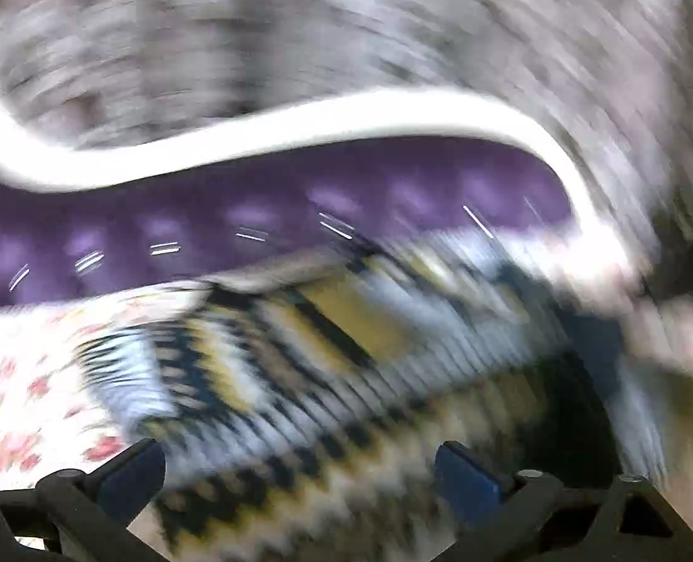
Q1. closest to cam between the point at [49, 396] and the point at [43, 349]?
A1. the point at [49, 396]

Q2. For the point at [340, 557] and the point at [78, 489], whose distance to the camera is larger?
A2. the point at [340, 557]

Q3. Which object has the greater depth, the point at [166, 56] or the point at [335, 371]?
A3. the point at [166, 56]

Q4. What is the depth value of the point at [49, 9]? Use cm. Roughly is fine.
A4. 38cm

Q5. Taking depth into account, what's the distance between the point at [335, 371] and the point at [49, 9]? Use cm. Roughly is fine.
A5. 51cm

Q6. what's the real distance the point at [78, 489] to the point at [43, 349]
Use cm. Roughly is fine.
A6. 33cm

